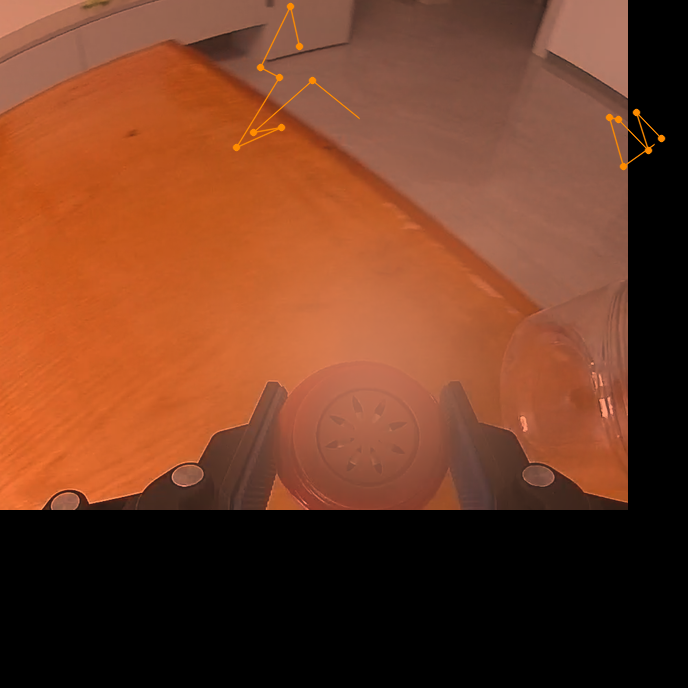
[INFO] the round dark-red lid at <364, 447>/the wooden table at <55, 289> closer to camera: the round dark-red lid
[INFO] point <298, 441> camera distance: 9 cm
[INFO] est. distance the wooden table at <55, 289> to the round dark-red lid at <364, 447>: 24 cm
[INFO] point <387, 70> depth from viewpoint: 144 cm
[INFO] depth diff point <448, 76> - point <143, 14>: 45 cm
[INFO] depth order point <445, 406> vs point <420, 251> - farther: point <420, 251>
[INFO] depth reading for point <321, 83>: 134 cm
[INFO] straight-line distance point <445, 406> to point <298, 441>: 4 cm
